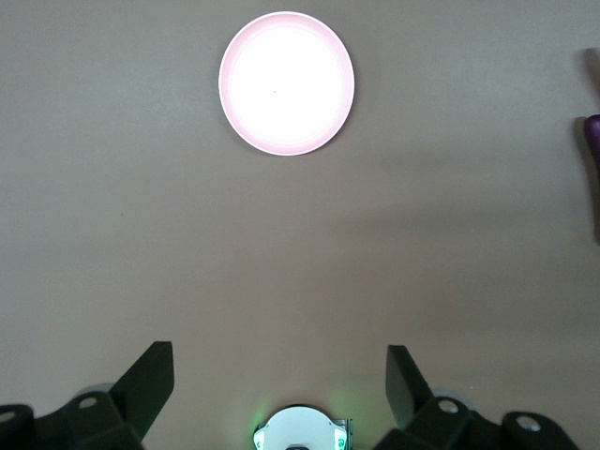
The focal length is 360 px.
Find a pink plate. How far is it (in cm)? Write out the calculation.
Position in the image: (286, 75)
Opposite edges: (219, 83), (353, 83)
Apparent size = 353 - 219 = 134 px
Actual size ≈ 19.7 cm
Depth = focal length · actual size / apparent size = 360 · 19.7 / 134 = 52.9 cm
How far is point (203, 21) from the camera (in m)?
0.527
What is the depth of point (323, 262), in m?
0.634
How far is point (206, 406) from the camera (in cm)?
72.4
